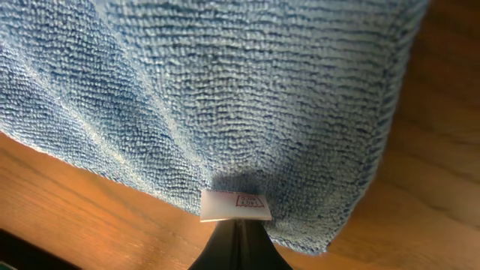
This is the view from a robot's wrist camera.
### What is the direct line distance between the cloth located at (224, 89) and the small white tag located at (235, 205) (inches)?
1.6 in

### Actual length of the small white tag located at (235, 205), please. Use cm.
2.4 cm

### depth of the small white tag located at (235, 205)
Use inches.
3.3 in

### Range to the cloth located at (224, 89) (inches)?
2.7 in

